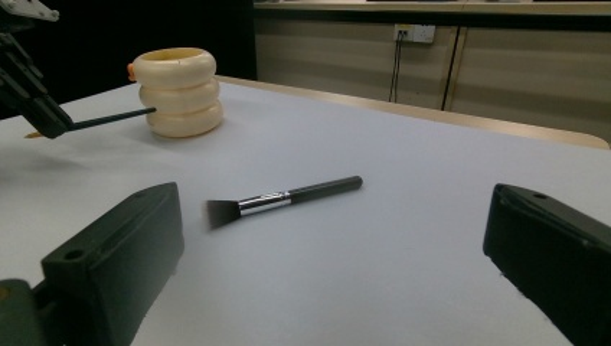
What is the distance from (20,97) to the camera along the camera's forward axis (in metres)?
0.313

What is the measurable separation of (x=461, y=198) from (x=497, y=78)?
4.257 ft

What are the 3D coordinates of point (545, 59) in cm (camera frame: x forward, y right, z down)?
(120.8, 94.0, -44.2)

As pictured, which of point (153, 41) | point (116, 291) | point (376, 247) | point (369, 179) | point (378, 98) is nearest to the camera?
point (116, 291)

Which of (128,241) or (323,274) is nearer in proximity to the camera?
(128,241)

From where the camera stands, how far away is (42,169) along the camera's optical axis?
355 mm

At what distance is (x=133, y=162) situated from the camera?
0.363 meters

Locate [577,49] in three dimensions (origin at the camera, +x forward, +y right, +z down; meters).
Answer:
(1.154, 1.014, -0.459)

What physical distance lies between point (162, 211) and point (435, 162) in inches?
12.54

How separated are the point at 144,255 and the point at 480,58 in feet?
5.063

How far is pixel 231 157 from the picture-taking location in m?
0.365

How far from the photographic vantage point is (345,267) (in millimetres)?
223

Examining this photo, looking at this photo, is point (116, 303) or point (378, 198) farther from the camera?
point (378, 198)

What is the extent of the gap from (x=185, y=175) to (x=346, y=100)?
34.6 centimetres

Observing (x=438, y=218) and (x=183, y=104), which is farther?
(x=183, y=104)

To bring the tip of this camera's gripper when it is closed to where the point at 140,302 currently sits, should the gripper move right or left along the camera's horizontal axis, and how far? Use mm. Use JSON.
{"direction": "left", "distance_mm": 46}

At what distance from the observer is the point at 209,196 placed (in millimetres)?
300

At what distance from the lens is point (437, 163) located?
337 mm

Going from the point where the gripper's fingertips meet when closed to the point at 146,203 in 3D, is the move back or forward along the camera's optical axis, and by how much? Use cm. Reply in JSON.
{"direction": "back", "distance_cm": 3.7}

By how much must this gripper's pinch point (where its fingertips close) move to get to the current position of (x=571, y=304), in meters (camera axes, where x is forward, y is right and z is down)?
(-0.049, 0.045, 0.019)

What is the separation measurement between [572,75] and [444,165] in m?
1.285

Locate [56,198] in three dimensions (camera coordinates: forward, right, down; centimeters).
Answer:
(30.7, -24.5, 2.5)

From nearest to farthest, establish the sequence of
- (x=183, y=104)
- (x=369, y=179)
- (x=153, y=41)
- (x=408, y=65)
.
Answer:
(x=369, y=179) < (x=183, y=104) < (x=153, y=41) < (x=408, y=65)

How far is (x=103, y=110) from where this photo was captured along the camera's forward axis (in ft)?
1.689

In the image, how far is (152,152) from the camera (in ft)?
1.256

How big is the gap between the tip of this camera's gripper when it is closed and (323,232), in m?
0.146

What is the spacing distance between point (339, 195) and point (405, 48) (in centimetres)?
132.7
